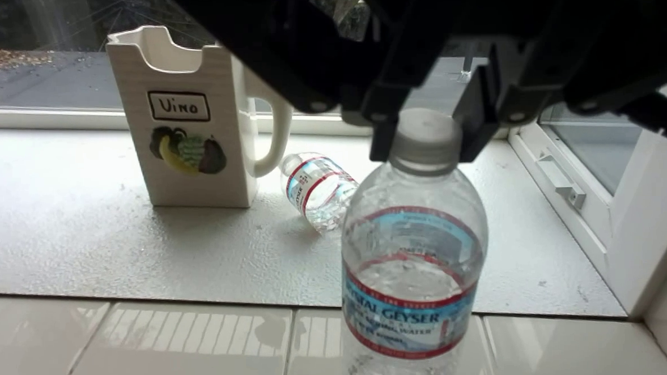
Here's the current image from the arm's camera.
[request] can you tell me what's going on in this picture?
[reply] a black gripper is at the cap of a clear plastic water bottle, with another bottle lying on its side and a white pitcher with fruit on it on a windowsill behind.
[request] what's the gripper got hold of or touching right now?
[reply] a clear plastic water bottle, by its cap
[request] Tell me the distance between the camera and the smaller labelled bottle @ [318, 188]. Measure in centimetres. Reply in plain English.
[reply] From the viewpoint of this photo, the smaller labelled bottle @ [318, 188] is 41.7 centimetres away.
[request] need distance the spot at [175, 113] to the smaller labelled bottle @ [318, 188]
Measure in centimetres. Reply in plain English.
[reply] The distance from the spot at [175, 113] to the smaller labelled bottle @ [318, 188] is 15.7 centimetres.
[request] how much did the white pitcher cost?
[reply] can't tell from the photo
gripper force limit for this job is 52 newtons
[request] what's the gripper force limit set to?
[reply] 52 newtons
